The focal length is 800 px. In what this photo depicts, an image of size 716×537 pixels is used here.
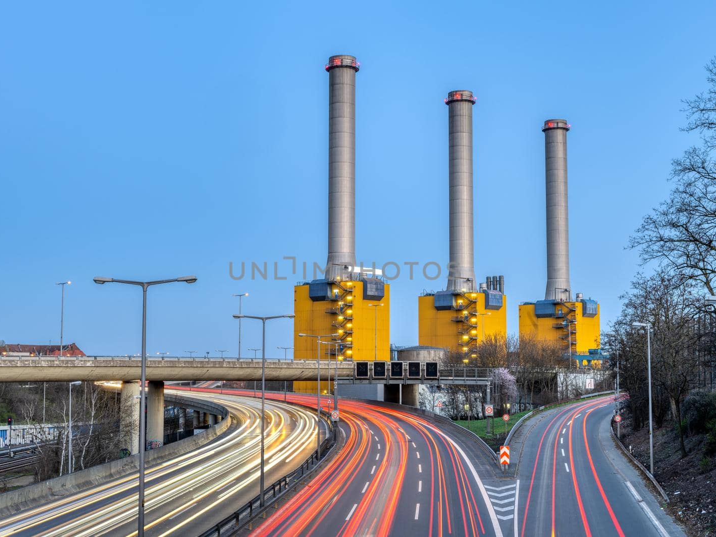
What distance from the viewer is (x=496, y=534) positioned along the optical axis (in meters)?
35.1

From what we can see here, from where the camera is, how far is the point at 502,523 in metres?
37.5

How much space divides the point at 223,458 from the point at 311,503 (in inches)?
793

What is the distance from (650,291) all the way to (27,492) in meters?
52.1

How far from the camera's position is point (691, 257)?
81.1ft

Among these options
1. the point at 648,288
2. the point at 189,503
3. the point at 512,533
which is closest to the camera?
the point at 512,533

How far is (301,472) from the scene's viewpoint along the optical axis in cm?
4997

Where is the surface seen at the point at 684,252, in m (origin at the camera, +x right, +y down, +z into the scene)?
(9.96, -0.48, 24.67)

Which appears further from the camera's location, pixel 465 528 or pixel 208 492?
pixel 208 492

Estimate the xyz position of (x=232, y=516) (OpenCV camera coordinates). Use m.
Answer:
(-5.17, 10.18, 32.91)

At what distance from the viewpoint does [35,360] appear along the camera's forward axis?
65.2m

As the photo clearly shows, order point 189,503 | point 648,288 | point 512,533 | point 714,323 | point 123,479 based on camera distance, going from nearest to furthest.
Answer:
1. point 714,323
2. point 512,533
3. point 189,503
4. point 123,479
5. point 648,288

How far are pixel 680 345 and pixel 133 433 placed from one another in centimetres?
5005

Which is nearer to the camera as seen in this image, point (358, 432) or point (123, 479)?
point (123, 479)

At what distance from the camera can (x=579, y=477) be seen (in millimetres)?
50076

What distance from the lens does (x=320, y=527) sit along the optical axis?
3582cm

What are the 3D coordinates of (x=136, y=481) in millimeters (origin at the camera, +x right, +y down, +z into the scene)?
(-13664, 13133, 49286)

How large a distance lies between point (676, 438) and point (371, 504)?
29.0m

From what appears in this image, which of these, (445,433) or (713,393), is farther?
(445,433)

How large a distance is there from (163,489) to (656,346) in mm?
38861

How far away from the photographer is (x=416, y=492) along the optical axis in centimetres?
4476

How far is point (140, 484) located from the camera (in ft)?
83.3

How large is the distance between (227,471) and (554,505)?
889 inches
